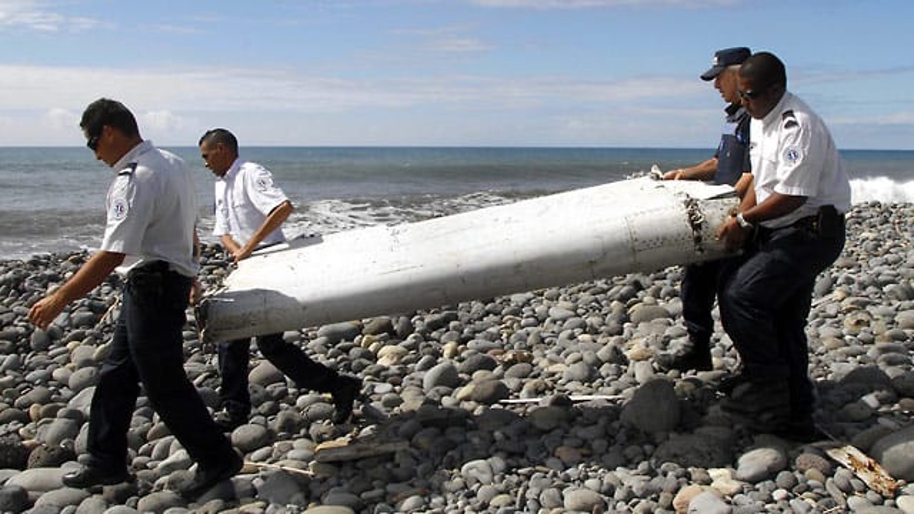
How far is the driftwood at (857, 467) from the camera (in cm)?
410.2
